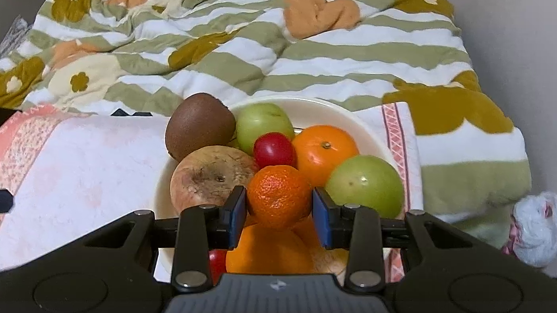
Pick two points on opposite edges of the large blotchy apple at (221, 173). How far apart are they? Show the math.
True span ~ 6.5 cm
Edge pixels: (169, 185), (257, 166)
Span in pixels = sqrt((257 - 169)**2 + (185 - 166)**2) = 90 px
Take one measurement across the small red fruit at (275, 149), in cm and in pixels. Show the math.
True span ~ 3.1 cm
Edge pixels: (252, 151), (294, 149)
Span in pixels = sqrt((294 - 252)**2 + (151 - 149)**2) = 42 px
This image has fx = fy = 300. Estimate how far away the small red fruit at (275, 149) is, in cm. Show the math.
Depth = focal length * true span / span in pixels = 300 * 3.1 / 42 = 22.1 cm
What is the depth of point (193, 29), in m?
0.848
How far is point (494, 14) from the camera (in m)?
0.665
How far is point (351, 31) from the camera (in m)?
0.744
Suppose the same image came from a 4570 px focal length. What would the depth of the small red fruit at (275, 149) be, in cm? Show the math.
Depth = focal length * true span / span in pixels = 4570 * 3.1 / 42 = 337.3 cm
